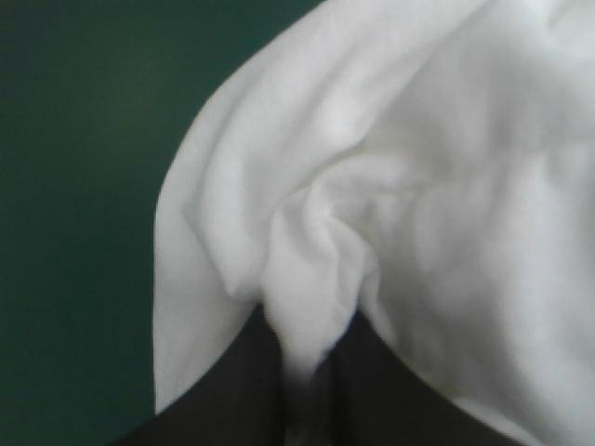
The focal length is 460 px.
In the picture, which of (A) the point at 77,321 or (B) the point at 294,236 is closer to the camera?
(B) the point at 294,236

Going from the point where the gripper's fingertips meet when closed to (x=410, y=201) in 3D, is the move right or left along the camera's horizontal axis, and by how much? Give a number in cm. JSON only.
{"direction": "right", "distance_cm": 2.7}

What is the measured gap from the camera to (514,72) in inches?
4.27

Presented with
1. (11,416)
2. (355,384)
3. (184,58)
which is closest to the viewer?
(355,384)

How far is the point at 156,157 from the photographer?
0.454ft

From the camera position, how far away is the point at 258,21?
0.125 m

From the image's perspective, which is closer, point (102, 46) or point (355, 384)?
point (355, 384)

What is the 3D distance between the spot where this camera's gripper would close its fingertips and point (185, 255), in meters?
0.038

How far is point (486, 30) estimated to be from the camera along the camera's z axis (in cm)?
11.0

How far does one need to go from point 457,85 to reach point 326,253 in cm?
5.1

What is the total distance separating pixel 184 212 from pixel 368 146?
0.054m

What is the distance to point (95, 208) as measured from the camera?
14.7 centimetres

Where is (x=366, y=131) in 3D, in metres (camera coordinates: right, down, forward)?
(0.018, -0.018, 0.117)

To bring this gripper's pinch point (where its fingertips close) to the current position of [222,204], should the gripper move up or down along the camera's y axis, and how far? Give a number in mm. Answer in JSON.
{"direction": "up", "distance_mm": 31}

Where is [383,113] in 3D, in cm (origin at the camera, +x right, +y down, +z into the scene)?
(2.2, -2.2, 11.7)

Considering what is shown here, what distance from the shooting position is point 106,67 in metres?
0.138

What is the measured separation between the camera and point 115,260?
0.148m

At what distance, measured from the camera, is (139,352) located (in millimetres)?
152

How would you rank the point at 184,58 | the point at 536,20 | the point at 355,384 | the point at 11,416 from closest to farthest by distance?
the point at 355,384
the point at 536,20
the point at 184,58
the point at 11,416

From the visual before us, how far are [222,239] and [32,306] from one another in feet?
0.289

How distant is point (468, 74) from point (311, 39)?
3.9 centimetres

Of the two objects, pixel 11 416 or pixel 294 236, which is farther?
pixel 11 416

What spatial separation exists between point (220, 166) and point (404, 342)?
6.7 cm

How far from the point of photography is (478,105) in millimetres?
111

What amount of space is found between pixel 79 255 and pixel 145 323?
0.031 metres

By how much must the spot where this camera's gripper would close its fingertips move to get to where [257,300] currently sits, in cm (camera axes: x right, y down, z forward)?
(-1.1, -0.7, -0.4)

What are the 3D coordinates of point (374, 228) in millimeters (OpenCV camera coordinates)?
(20, 7, 118)
